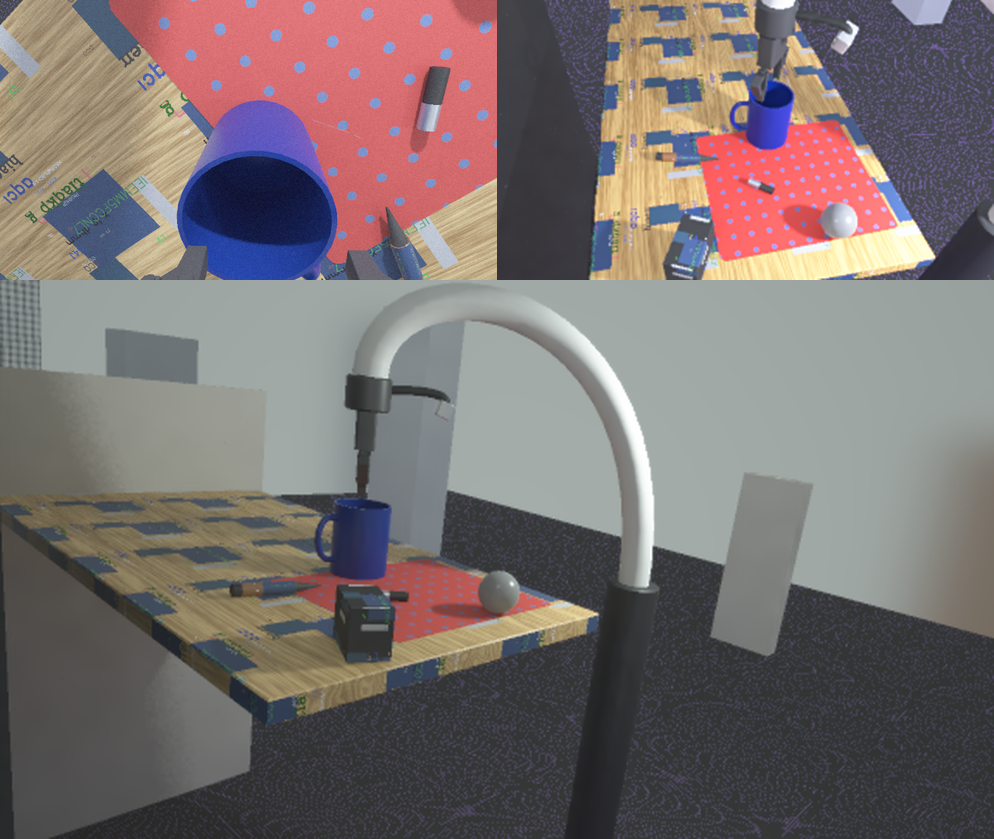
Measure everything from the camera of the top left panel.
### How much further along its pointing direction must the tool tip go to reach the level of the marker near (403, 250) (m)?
About 0.112 metres.

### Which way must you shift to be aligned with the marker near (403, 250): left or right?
Right.

